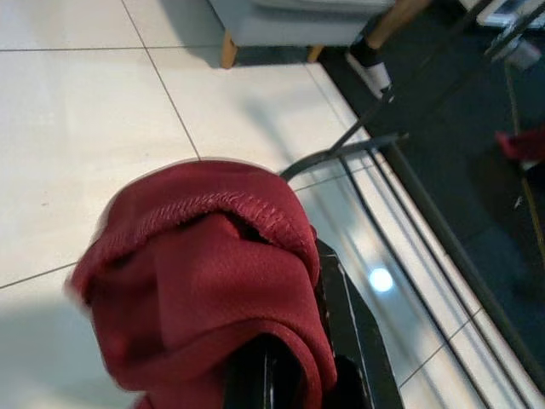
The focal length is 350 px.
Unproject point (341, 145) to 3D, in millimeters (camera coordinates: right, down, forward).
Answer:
(181, -154, 931)

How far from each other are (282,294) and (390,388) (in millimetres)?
25

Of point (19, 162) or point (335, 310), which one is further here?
point (19, 162)

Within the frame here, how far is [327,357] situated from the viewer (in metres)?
0.06

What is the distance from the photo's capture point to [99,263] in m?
0.09

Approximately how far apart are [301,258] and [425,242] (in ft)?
3.42

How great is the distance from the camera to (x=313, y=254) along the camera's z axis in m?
0.08

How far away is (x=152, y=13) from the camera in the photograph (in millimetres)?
930

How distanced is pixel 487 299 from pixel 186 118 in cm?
99.1

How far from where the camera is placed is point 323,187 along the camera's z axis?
3.058 ft

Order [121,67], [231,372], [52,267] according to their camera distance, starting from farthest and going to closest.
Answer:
1. [121,67]
2. [52,267]
3. [231,372]

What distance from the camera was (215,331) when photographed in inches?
2.44

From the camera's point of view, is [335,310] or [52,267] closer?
[335,310]

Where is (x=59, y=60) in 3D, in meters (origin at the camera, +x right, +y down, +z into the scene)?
(-0.475, -0.316, 0.767)

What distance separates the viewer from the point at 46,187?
63.1 cm

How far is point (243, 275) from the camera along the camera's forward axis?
0.219 feet

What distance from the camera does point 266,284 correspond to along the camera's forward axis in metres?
0.07

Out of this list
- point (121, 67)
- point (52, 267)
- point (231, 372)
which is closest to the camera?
point (231, 372)

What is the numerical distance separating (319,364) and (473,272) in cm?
114.3

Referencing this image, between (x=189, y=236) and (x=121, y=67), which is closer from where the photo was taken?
(x=189, y=236)

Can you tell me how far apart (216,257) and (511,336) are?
121.2cm

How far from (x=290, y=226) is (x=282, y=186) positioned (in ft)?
0.06

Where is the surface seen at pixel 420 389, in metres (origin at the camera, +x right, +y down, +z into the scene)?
(0.335, 0.428, 0.786)
